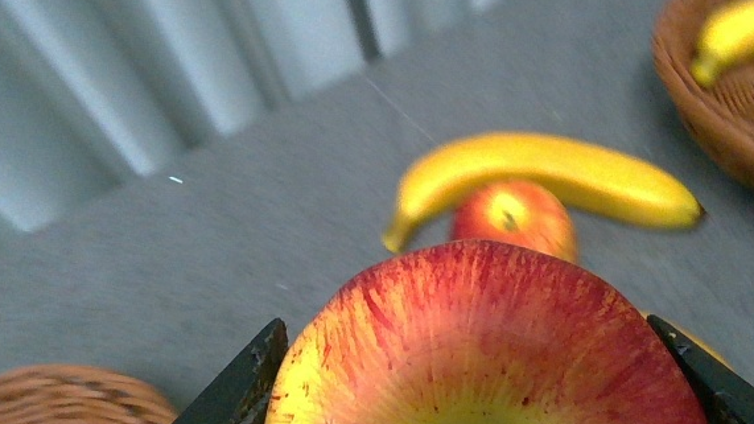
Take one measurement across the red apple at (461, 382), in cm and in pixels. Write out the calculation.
Physical size: about 5.8 cm
Edges: (276, 382), (687, 382)
Size in pixels = 687 - 276 = 411 px
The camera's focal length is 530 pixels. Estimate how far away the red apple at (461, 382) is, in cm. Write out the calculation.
Distance = focal length * physical size / size in pixels = 530 * 5.8 / 411 = 7.5 cm
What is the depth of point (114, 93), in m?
0.43
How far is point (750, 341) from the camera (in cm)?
27.2
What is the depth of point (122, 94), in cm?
43.1
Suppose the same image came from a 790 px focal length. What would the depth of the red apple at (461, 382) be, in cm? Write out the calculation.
Distance = focal length * physical size / size in pixels = 790 * 5.8 / 411 = 11.1 cm
